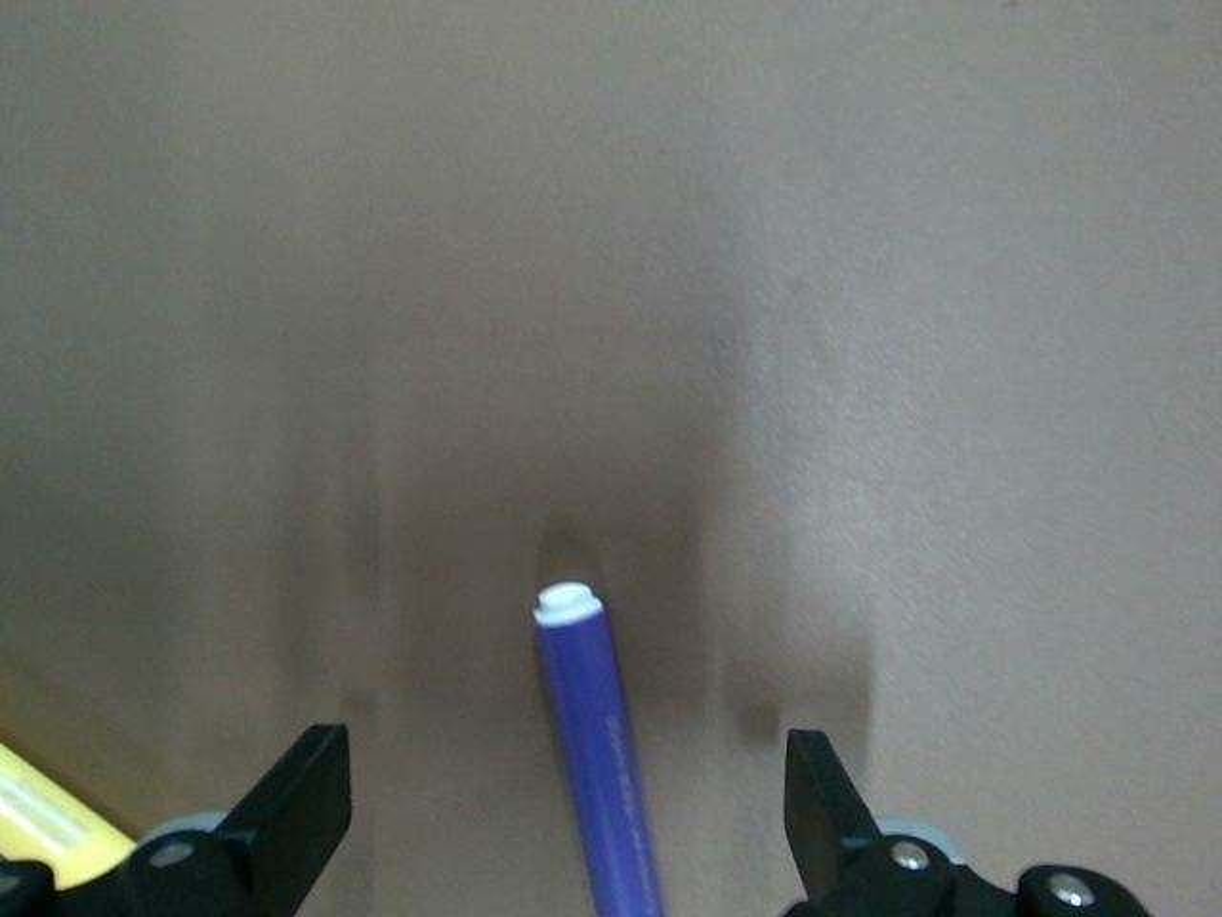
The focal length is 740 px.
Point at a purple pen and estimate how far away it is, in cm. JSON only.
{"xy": [569, 619], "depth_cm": 16.1}
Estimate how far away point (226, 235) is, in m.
0.17
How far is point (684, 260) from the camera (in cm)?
15.9
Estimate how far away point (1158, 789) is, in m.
0.16
